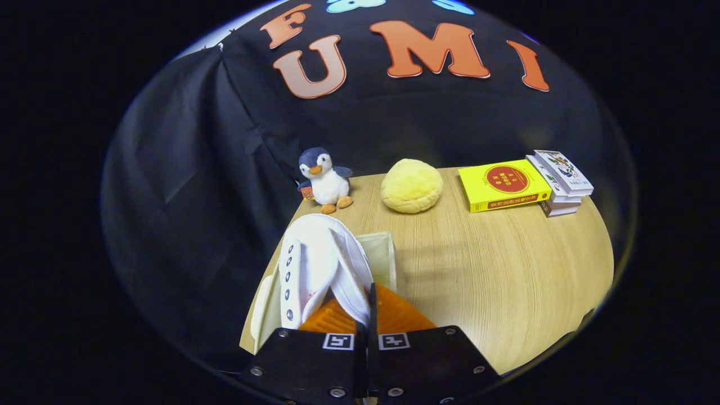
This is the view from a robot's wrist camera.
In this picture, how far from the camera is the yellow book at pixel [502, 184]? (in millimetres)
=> Its depth is about 405 mm.
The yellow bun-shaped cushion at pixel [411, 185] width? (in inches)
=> Close to 6.0 in.
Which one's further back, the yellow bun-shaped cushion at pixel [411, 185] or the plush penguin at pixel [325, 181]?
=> The plush penguin is further away.
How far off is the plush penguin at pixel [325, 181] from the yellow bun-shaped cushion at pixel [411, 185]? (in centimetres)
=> approx 25.1 cm
